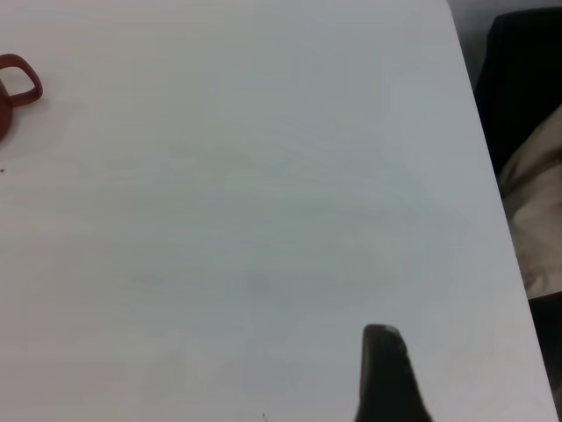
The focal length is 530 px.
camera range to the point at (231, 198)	52.0 cm
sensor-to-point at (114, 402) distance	41.6 cm
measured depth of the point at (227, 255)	48.8 cm
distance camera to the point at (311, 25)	65.3 cm
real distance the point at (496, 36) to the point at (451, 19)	7.5 cm
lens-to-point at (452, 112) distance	59.8 cm
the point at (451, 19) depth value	67.9 cm
